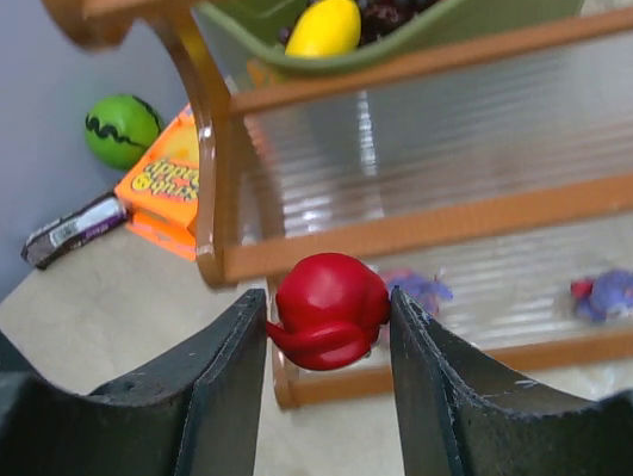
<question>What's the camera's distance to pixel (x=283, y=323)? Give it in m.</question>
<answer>Estimated at 0.140 meters.</answer>
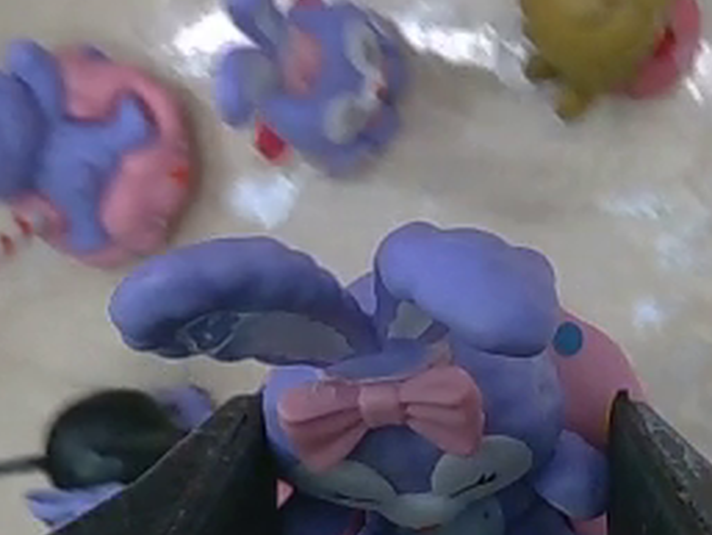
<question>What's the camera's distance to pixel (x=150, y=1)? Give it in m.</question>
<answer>Estimated at 0.321 meters.</answer>
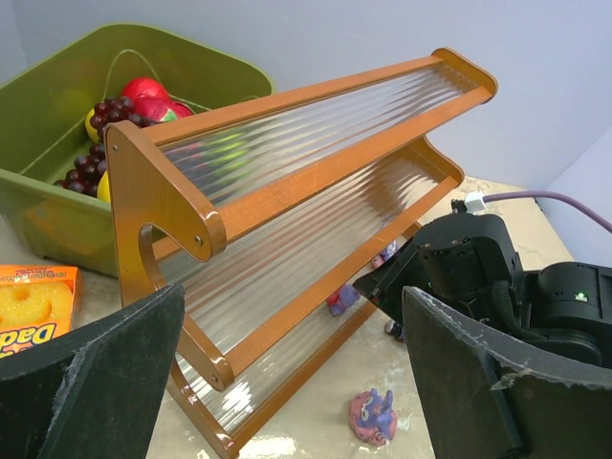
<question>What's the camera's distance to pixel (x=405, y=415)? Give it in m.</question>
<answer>Estimated at 0.486 meters.</answer>
